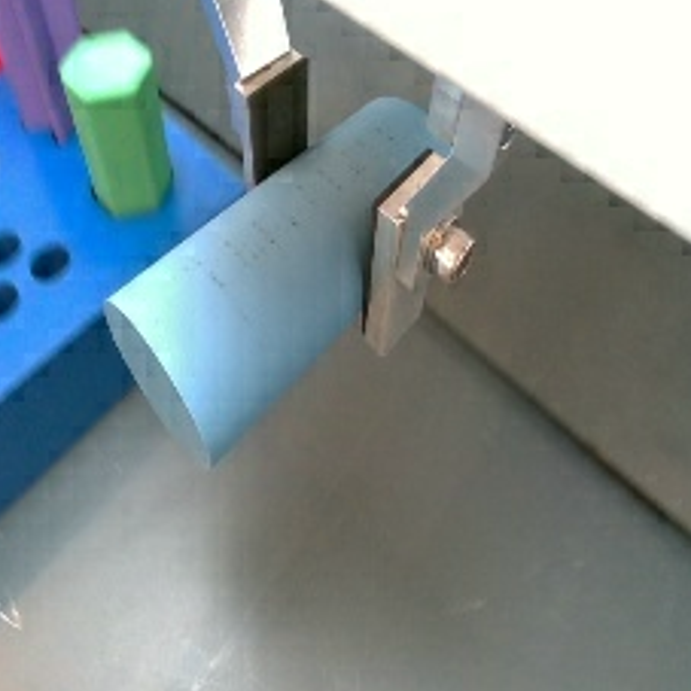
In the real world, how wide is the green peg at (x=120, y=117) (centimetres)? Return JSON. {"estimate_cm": 3.8}
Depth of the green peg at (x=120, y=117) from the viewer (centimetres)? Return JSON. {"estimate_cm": 21.2}
